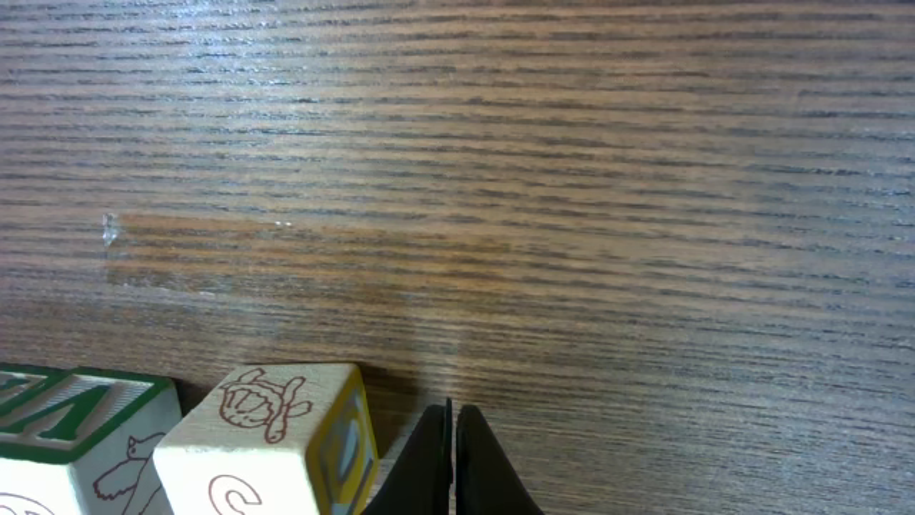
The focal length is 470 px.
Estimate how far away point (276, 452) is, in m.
0.08
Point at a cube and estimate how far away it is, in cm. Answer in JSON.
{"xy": [268, 452], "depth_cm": 7.9}
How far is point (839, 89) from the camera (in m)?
0.08
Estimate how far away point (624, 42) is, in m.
0.08
